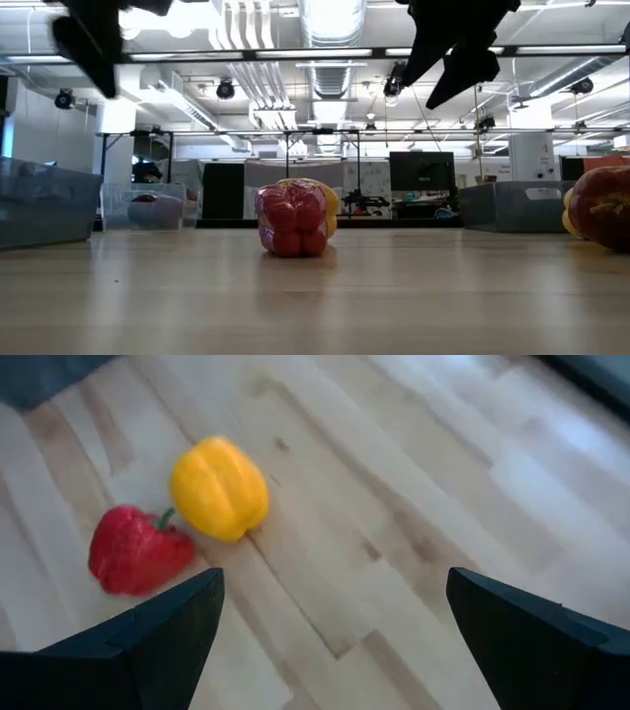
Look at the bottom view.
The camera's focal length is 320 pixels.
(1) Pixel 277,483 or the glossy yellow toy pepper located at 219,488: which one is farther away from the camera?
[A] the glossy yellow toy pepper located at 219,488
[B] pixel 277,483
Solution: [B]
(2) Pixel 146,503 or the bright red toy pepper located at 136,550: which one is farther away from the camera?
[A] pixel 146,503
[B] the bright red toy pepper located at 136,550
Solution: [A]
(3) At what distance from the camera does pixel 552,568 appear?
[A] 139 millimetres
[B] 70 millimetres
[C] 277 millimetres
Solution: [C]
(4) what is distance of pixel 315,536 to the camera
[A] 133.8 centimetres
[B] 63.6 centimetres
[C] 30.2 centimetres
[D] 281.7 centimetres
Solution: [C]
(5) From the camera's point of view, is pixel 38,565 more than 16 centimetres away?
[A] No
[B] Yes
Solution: [B]
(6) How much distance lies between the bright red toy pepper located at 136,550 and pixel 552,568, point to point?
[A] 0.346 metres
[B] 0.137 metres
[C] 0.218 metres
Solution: [A]
